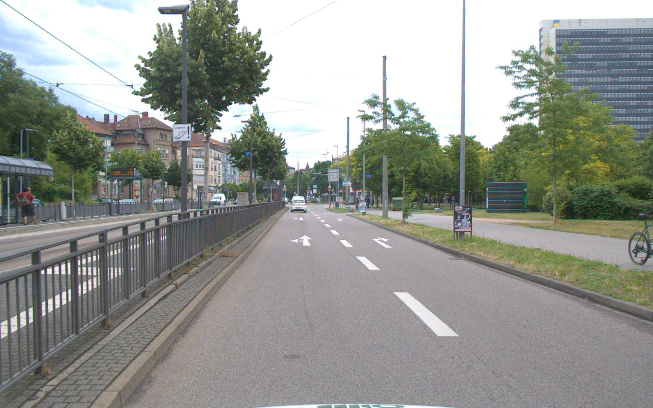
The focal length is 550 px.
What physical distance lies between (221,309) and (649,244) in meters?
9.21

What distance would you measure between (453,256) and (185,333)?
10.7m

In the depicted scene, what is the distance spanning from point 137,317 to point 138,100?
8.39 m

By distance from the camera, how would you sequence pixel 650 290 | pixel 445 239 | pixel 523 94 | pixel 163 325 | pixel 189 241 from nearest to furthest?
1. pixel 163 325
2. pixel 650 290
3. pixel 189 241
4. pixel 445 239
5. pixel 523 94

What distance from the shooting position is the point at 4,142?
39196mm

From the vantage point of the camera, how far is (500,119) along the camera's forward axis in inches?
1149

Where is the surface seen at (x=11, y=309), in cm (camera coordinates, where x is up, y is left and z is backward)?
(-70, 215, -369)

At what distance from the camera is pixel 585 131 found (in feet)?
84.9

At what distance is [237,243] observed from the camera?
15936 millimetres

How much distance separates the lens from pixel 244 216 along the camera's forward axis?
19.8m

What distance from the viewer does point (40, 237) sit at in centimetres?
2108

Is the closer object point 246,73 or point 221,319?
point 221,319

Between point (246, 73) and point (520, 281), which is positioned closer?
point (520, 281)

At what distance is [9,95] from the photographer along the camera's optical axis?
34.6 metres

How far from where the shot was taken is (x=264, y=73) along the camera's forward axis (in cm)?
1441

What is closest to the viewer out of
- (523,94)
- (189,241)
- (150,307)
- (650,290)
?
(150,307)

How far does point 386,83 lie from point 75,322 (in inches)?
1437

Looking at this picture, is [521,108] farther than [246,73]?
Yes

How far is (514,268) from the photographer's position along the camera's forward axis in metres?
12.1

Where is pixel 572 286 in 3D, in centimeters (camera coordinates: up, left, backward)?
(-144, -421, -961)

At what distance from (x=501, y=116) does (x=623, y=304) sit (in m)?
22.4

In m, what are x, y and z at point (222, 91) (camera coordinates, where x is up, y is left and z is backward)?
(2.56, 2.69, -13.54)

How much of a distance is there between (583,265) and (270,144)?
24125 mm
